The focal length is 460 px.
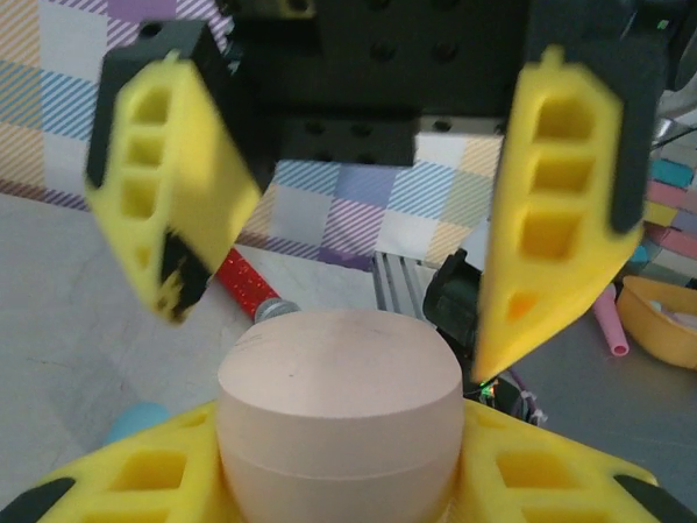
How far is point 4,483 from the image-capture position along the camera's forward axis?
29.0cm

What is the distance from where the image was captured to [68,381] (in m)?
0.372

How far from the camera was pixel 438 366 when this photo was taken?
0.237 feet

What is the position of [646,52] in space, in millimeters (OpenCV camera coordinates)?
(56, -39, 86)

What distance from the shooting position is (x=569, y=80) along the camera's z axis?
8.9cm

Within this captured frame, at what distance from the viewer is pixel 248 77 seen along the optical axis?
14.1cm

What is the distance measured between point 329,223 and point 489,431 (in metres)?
0.672

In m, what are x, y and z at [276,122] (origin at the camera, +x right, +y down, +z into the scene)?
(-0.024, -0.047, 0.153)

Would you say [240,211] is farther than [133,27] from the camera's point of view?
No

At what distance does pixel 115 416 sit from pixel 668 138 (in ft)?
2.535

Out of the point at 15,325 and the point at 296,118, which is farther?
the point at 15,325

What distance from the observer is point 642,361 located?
653 mm

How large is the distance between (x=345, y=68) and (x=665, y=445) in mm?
566

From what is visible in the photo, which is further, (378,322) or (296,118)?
(296,118)

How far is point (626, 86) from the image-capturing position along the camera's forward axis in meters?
0.086

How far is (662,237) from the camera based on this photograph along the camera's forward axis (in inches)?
29.68

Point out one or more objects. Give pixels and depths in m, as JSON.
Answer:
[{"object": "pink charging case", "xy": [339, 408], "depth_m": 0.058}]

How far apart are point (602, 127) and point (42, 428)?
39.6cm
